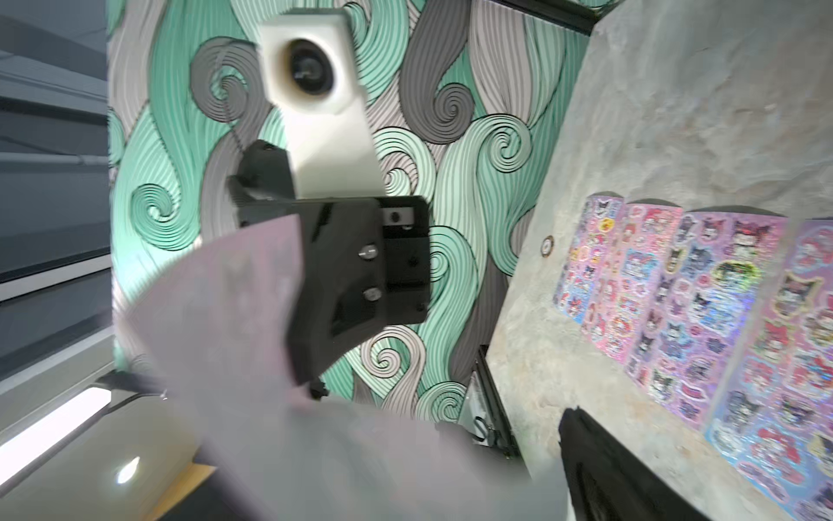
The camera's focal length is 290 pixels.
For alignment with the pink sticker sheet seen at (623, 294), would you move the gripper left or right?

Right.

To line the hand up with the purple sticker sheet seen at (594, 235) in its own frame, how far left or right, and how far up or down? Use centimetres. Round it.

Right: 24 centimetres, down: 7 centimetres.

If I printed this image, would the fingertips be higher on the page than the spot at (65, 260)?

No.

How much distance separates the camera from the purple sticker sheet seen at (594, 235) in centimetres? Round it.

42 centimetres.

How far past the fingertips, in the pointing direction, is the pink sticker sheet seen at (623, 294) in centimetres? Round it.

23 centimetres.

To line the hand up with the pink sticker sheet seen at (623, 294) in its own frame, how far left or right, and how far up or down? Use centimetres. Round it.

Right: 23 centimetres, down: 10 centimetres.

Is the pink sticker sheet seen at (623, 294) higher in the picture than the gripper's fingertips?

Yes.

